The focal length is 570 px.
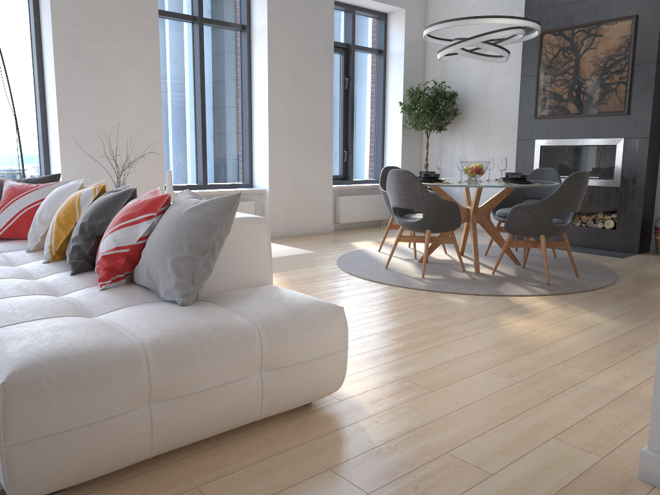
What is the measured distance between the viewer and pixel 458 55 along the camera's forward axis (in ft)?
17.7

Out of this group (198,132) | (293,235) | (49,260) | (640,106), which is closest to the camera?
(49,260)

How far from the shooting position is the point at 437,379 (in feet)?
8.49

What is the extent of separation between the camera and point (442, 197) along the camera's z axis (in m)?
5.28

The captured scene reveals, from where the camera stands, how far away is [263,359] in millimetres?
2020

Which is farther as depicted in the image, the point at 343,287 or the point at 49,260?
the point at 343,287

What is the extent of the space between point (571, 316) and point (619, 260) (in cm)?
245

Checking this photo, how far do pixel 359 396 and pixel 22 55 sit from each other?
4833mm

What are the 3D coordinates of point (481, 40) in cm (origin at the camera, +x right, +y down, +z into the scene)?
(125, -170, 470)

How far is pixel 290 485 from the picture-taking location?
1744 mm

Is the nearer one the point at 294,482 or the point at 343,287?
the point at 294,482

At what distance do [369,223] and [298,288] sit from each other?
3922 millimetres

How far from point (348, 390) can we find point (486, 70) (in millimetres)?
6184

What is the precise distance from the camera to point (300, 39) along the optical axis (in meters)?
6.78

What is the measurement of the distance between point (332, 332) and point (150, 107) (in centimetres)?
429

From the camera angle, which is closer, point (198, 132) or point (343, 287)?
point (343, 287)

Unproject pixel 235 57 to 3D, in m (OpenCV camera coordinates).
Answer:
(-1.12, -2.26, 6.77)

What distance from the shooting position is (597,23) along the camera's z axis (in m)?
6.06

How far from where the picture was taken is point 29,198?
3.76 meters

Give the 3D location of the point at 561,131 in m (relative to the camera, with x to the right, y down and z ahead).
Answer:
(2.63, -1.32, 6.49)

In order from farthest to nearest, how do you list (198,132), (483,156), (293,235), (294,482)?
(483,156), (293,235), (198,132), (294,482)

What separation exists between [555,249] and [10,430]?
5.81 meters

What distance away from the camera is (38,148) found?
5509mm
